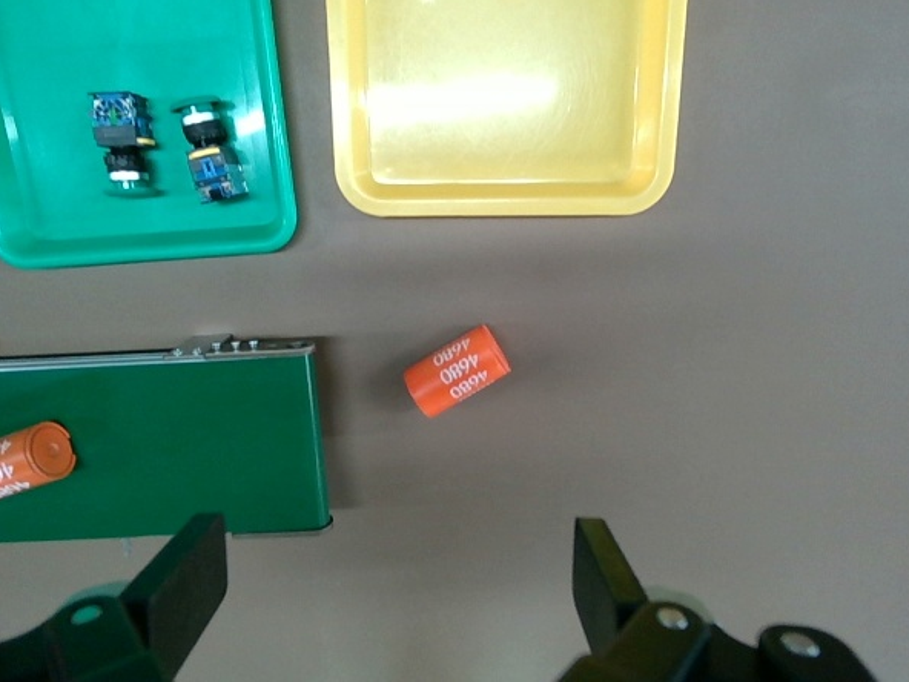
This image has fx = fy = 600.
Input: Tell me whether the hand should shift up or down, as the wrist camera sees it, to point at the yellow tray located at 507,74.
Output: Up
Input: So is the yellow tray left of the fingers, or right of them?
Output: Right
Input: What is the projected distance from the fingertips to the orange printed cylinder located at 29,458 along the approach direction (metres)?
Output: 0.277 metres
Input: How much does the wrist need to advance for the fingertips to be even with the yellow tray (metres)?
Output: 0.331 metres
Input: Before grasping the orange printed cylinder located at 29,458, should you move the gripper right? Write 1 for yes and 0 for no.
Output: 0
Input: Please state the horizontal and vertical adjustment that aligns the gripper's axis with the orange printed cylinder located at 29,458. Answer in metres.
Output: 0.300 metres to the left, 0.080 metres down
